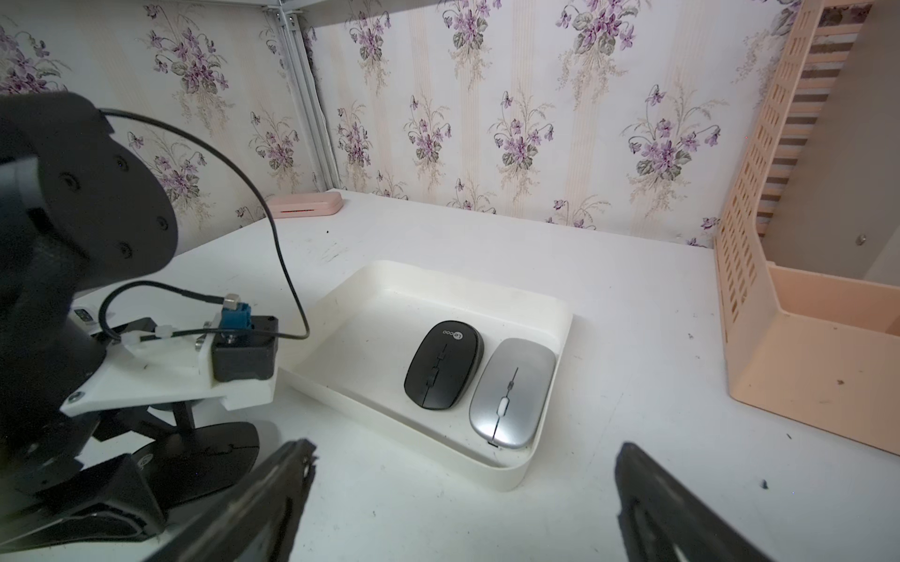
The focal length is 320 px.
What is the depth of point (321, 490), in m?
0.24
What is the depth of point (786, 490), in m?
0.21
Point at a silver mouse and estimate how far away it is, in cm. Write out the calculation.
Position in the image: (513, 385)
Opposite edges: (478, 382), (544, 403)
Size in pixels = √((544 - 478)² + (403 - 382)²) = 69 px
Actual size ≈ 5.7 cm
Depth = focal length × actual size / size in pixels = 320 × 5.7 / 69 = 26.4 cm
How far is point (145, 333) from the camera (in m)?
0.19
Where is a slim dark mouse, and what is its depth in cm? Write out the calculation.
Position in the image: (445, 364)
Opposite edges: (420, 405), (467, 324)
Size in pixels = √((467 - 420)² + (405 - 324)²) = 94 px
Actual size ≈ 8.6 cm
Depth = focal length × actual size / size in pixels = 320 × 8.6 / 94 = 29.3 cm
